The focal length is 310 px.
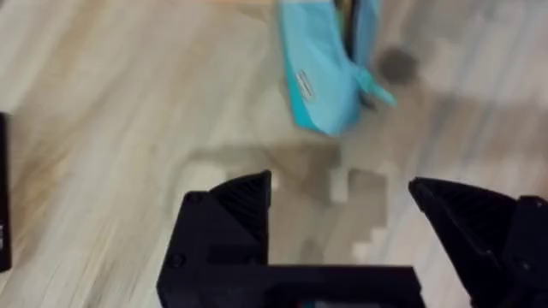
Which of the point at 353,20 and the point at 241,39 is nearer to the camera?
the point at 353,20

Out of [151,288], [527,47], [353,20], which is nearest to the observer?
[353,20]

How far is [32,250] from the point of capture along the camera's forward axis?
0.362m

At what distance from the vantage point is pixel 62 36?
0.381m

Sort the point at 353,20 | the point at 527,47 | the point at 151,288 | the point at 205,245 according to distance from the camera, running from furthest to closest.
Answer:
the point at 527,47
the point at 151,288
the point at 353,20
the point at 205,245

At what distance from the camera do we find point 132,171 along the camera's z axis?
0.368 meters

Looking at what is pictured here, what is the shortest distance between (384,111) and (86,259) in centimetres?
39.1

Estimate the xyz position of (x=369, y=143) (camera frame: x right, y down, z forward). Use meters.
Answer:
(0.117, -0.017, 0.374)

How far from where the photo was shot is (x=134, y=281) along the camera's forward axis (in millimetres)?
360

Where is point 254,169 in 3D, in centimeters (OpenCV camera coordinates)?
(-2.0, 1.5, 36.9)

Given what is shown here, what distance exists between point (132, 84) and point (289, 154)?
0.208 meters

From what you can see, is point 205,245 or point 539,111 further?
point 539,111

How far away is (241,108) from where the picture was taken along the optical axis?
1.231 feet

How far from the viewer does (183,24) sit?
15.09 inches

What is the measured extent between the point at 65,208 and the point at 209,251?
1.070 feet

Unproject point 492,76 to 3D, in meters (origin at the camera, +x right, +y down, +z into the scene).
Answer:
(0.272, -0.099, 0.383)

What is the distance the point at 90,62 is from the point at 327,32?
28.4 centimetres

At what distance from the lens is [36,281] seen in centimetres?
36.0

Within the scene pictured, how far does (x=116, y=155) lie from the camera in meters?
0.370

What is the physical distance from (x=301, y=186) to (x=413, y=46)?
221 mm

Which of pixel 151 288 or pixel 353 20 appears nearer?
pixel 353 20

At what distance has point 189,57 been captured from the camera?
380mm
